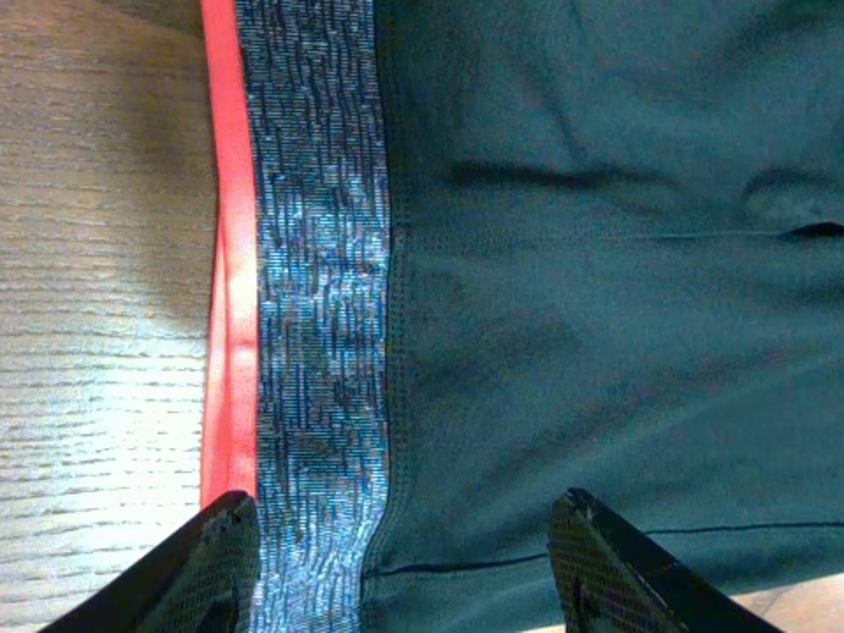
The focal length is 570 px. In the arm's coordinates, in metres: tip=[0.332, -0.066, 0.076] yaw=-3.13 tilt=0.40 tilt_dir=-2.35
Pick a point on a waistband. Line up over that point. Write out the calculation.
Waistband: at (315, 264)
Where the gripper would land: (323, 378)
Gap right in the picture ≈ -0.003 m
Gap up in the picture ≈ 0.035 m
Picture right, in the arm's axes = (cos(yaw), sin(yaw)) = (cos(-3.13), sin(-3.13)) = (-1.000, -0.012)
Picture up, in the arm's axes = (-sin(yaw), cos(yaw)) = (0.012, -1.000)
Move = gap right × picture right + gap up × picture up = -0.003 × (-1.000, -0.012) + 0.035 × (0.012, -1.000) = (0.003, -0.035) m
Goal = tip + move = (0.332, -0.066) + (0.003, -0.035) = (0.335, -0.101) m
Length of the move = √(0.003² + (-0.035)²) = 0.035 m
Lined up already (within 0.02 m)? 0.035 ≥ 0.02, so no
